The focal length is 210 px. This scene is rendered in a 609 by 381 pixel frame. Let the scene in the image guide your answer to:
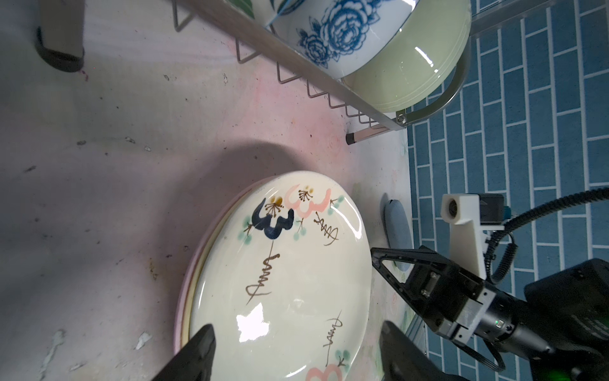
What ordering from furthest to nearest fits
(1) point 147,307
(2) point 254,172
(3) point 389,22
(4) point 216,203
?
(2) point 254,172 → (4) point 216,203 → (1) point 147,307 → (3) point 389,22

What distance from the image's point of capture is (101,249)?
115 millimetres

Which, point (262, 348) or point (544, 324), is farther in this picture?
point (544, 324)

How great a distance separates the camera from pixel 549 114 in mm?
500

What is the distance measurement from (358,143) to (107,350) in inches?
14.79

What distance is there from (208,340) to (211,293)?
5.0 cm

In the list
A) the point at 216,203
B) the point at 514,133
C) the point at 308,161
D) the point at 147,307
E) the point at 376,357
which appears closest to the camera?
the point at 147,307

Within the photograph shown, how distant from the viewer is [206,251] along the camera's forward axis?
0.13m

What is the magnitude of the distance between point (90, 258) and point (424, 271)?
0.944ft

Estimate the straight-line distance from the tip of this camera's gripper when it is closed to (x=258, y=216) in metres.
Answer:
0.08

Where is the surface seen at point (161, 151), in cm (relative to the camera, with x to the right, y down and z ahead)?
(-8.8, -3.4, 13.9)

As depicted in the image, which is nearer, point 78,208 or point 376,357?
point 78,208

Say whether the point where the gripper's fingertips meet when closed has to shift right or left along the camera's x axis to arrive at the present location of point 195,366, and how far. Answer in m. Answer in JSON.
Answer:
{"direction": "left", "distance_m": 0.034}

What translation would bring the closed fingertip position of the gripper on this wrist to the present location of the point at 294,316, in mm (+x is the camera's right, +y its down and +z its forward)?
(-1, 42, 103)

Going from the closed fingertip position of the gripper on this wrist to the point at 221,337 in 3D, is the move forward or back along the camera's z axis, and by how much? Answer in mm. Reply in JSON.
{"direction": "forward", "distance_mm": 47}

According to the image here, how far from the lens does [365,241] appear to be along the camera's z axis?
0.23 m

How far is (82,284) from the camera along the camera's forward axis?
0.11 m

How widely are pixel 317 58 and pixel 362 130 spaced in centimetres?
20.4

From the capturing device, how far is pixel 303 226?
195mm

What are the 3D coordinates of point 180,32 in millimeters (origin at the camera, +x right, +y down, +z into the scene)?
(-81, -115, 151)

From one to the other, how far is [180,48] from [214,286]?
0.507 ft

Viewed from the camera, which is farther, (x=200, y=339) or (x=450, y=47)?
(x=450, y=47)

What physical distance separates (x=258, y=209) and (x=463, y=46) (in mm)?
217

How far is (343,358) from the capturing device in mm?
215

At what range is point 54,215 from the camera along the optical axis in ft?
0.34

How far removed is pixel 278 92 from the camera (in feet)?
0.73

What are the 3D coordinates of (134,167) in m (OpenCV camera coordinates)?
(-0.097, -0.023, 0.128)
